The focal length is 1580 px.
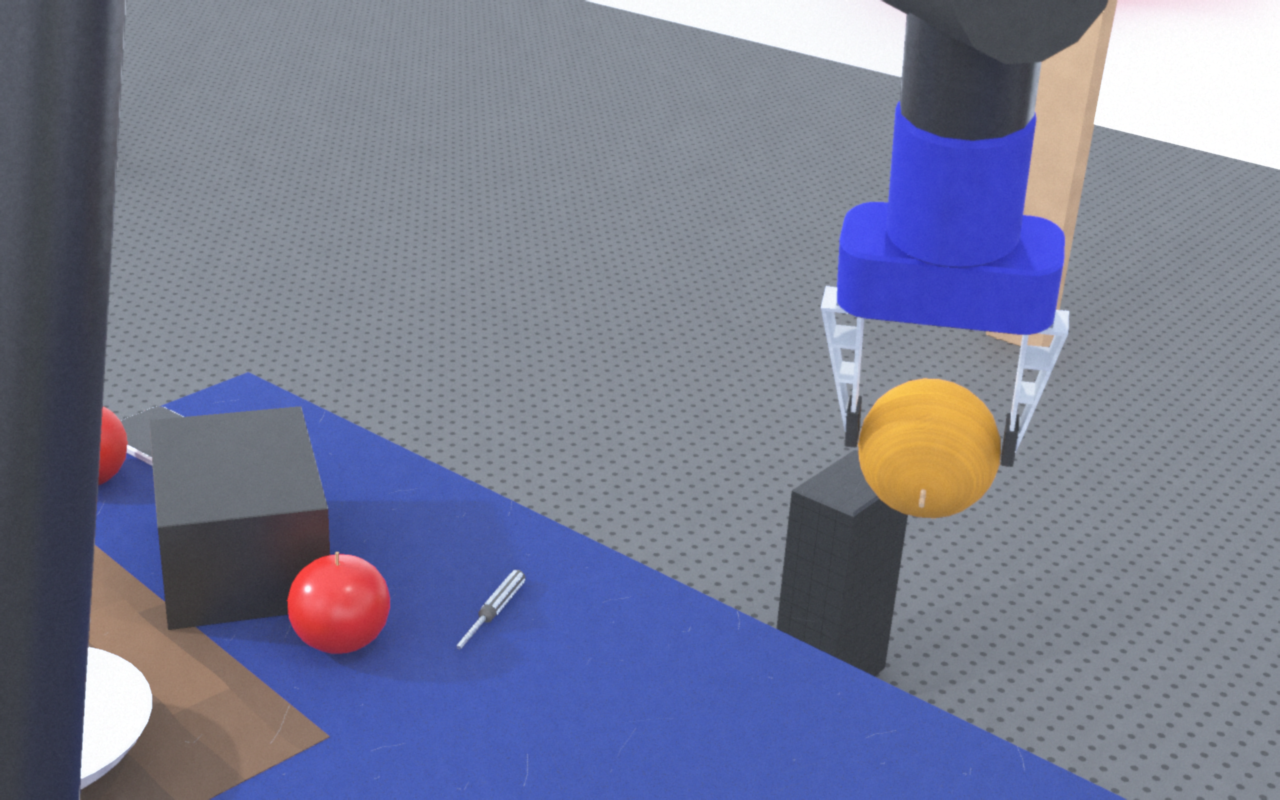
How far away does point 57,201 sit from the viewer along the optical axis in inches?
21.83

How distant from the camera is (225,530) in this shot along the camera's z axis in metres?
1.150

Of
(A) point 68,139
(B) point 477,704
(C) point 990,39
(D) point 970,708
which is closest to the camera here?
(A) point 68,139

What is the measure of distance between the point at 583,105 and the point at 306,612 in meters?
4.106

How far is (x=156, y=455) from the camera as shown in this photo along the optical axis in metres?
1.223

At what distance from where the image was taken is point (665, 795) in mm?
1042

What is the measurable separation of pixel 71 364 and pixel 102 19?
0.129 metres

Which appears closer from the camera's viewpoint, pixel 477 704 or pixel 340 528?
pixel 477 704

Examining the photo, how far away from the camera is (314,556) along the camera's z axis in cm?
118.2

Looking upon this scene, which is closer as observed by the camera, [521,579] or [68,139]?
[68,139]

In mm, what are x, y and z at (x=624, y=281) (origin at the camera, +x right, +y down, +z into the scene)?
(-37, -285, 3792)

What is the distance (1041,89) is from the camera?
10.938 feet

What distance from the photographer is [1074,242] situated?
419.1 cm

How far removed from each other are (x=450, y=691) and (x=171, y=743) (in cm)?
19.3

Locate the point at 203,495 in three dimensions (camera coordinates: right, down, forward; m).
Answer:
(-0.325, 0.071, 1.174)

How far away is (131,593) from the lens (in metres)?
1.214

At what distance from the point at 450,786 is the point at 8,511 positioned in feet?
1.643

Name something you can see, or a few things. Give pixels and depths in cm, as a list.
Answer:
- box (235,513): 115.4 cm
